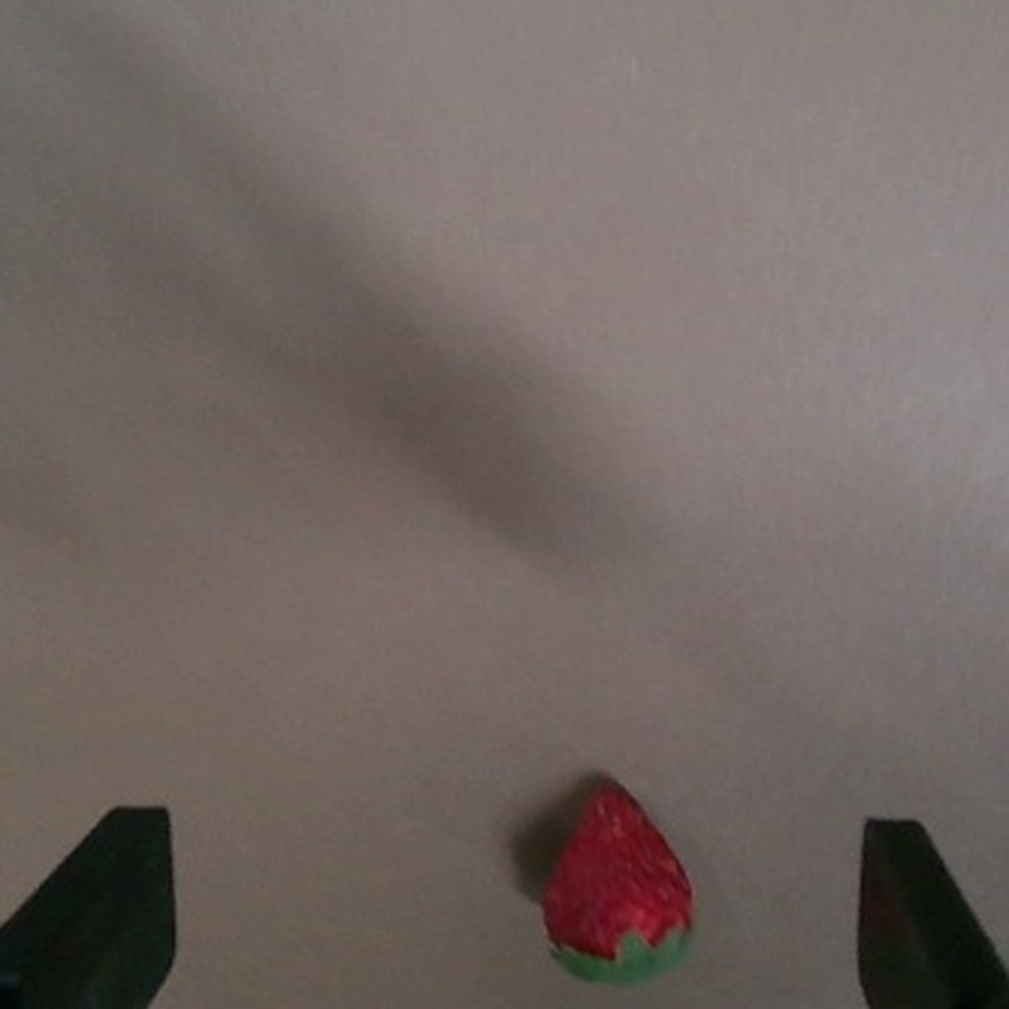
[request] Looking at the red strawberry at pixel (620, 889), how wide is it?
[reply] 29 mm
